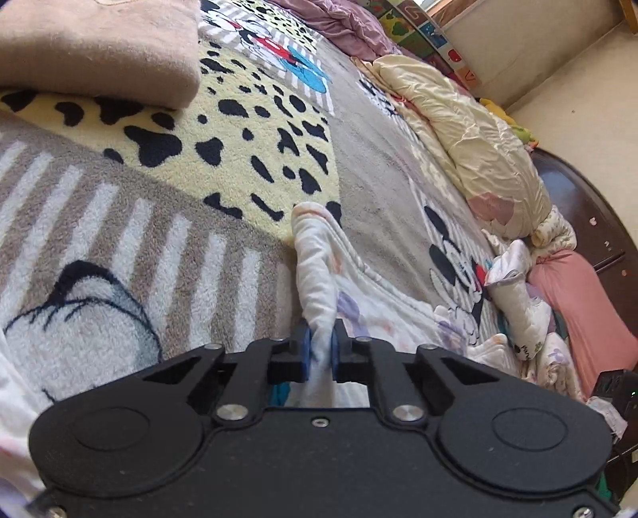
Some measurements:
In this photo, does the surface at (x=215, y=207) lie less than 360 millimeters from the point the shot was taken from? yes
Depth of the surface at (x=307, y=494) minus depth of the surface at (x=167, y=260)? roughly -94 millimeters
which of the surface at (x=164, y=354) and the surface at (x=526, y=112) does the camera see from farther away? the surface at (x=526, y=112)
